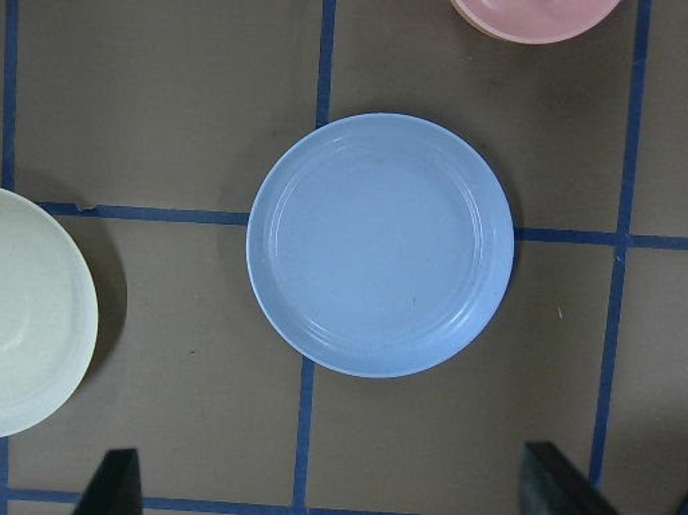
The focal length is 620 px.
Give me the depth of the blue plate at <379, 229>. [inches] 19.2 in.
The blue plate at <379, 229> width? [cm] 20.3 cm.
